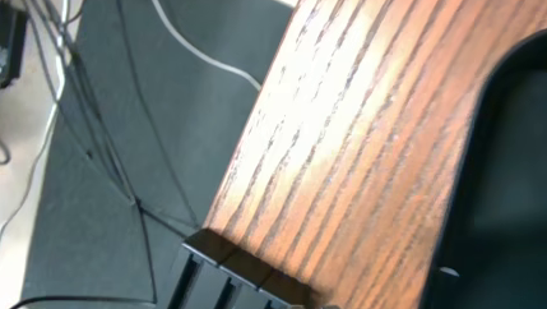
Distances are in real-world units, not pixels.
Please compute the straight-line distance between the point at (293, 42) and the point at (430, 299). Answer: 4.8 in
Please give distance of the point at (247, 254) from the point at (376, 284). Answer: 2.4 in
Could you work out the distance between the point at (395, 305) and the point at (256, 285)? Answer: 2.4 in
